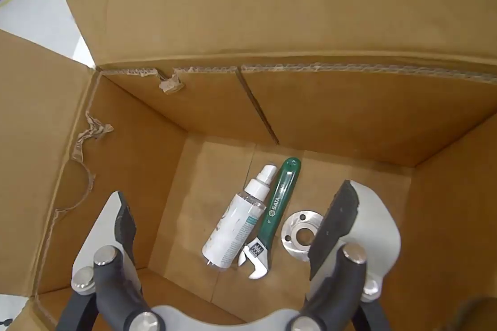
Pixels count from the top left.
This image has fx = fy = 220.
Q: Which way does the cardboard box @ (382, 73) need to move, left or right, to be horizontally centred in the photo?
A: left
Q: Estimate the width of the bottle: is it above 0.07 m?
A: no
Q: Compared to the cardboard box @ (382, 73), which way vertically is the bottle in the image, down or up?
A: down
Q: Moving the bottle toward the cardboard box @ (382, 73): is that a move to the left or to the right in this view?
A: right
Q: To get to the round metal flange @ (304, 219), does the cardboard box @ (382, 73) need to travel up or down in the frame?
A: down
Q: Relative to where the cardboard box @ (382, 73) is, is the bottle farther from the lens or closer to it?
A: farther
Q: relative to the camera, is the cardboard box @ (382, 73) farther or closer than the round metal flange?
A: closer
